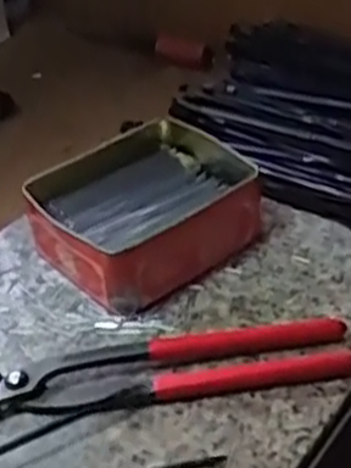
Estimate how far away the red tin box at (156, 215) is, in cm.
52.7
